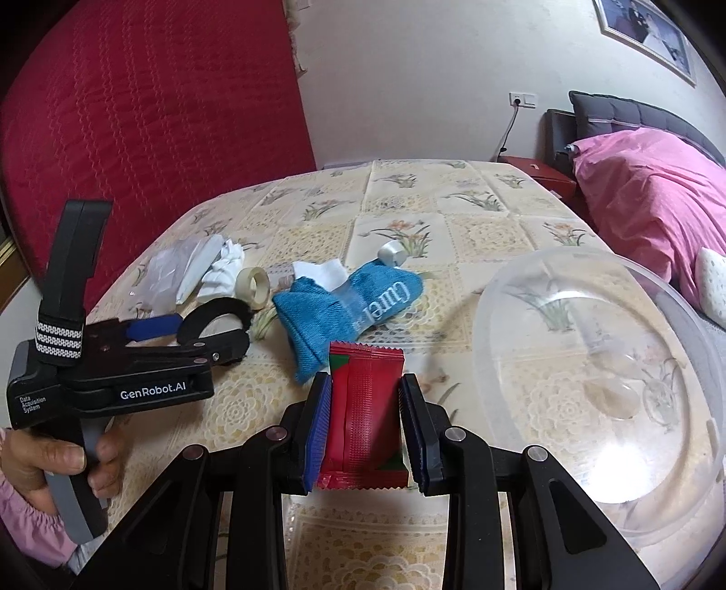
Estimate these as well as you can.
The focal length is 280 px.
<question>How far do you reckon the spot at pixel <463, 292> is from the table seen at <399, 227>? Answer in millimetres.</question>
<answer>124 millimetres</answer>
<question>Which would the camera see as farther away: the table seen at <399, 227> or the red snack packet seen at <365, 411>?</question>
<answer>The table</answer>
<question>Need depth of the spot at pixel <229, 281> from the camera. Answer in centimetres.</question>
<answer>24.8 centimetres</answer>
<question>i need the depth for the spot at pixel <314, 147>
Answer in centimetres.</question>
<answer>165.2 centimetres</answer>
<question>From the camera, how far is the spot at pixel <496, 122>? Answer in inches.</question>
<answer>49.8 inches</answer>
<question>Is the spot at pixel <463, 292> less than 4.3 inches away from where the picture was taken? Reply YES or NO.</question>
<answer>NO</answer>
